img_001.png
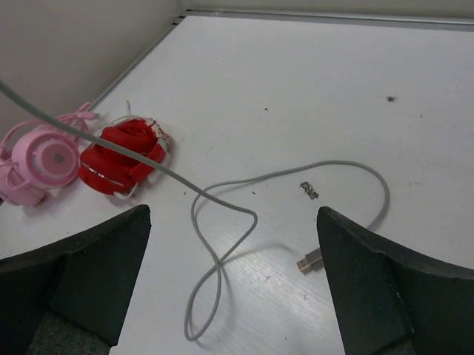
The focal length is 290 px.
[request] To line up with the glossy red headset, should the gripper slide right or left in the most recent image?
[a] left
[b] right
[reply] [a] left
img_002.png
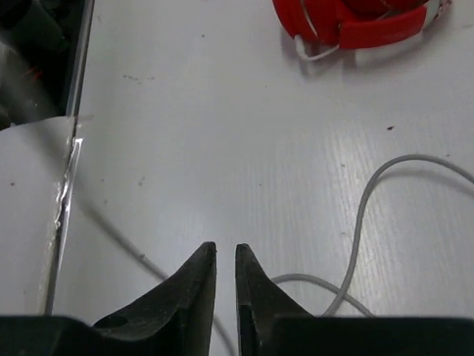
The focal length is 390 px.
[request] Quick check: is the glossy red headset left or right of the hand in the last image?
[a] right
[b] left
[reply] [a] right
